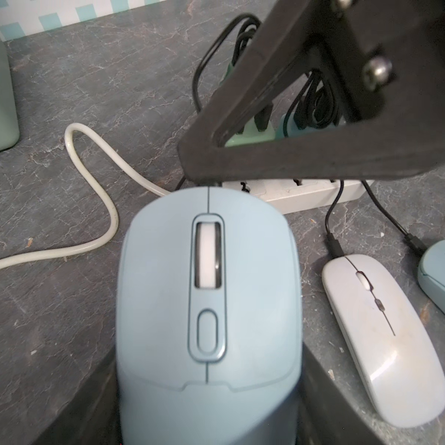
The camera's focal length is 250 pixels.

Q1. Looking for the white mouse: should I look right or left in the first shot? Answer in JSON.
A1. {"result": "right"}

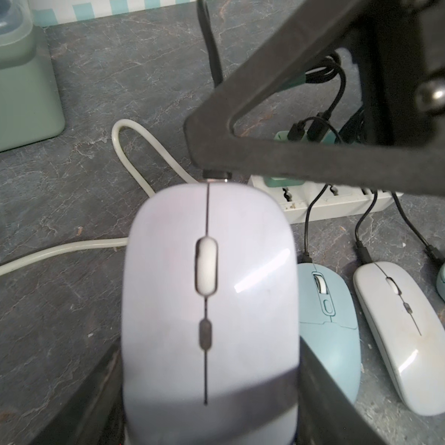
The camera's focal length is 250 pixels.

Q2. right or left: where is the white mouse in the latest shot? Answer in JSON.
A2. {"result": "right"}

